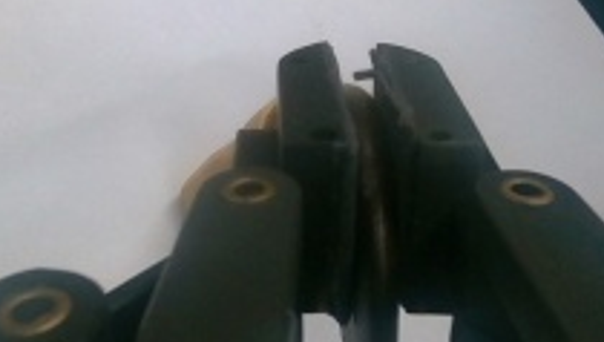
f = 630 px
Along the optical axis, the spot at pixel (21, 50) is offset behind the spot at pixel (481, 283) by 215 millimetres.
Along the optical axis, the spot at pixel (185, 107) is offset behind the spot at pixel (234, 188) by 239 millimetres.
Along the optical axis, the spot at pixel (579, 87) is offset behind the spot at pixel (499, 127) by 71 millimetres.
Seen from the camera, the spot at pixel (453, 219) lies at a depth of 87 millimetres.
